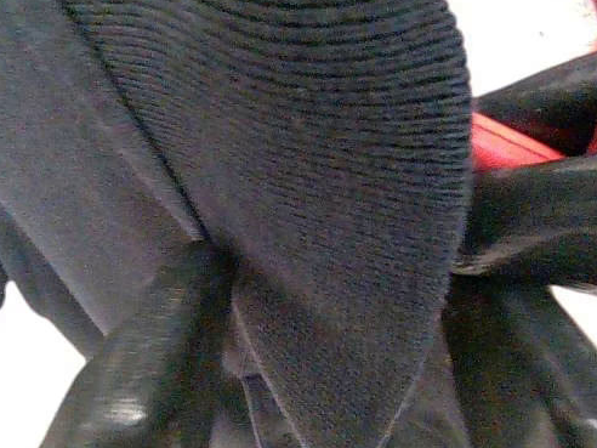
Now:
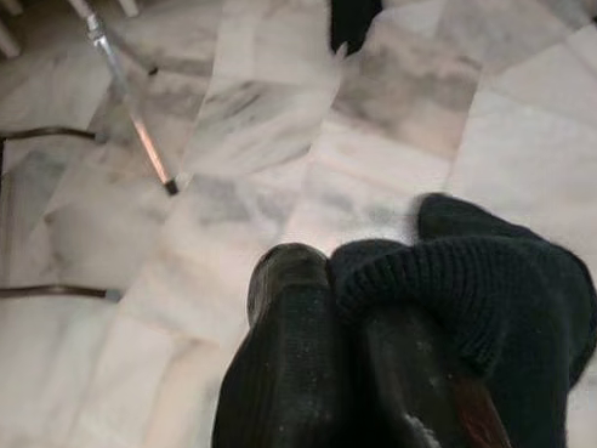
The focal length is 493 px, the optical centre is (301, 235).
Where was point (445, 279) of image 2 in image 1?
moved
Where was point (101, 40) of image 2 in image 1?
out of view
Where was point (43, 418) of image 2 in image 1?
out of view
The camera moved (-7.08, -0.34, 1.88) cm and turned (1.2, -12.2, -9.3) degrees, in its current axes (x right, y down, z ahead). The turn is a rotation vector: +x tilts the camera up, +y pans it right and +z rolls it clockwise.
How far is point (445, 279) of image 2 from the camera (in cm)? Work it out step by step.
Same point in image 1: it moved, so can't triangulate
Depth ≈ 6.9 cm
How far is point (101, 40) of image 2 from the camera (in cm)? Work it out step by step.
Same point in image 1: out of view, so can't triangulate
Depth ≈ 96.8 cm
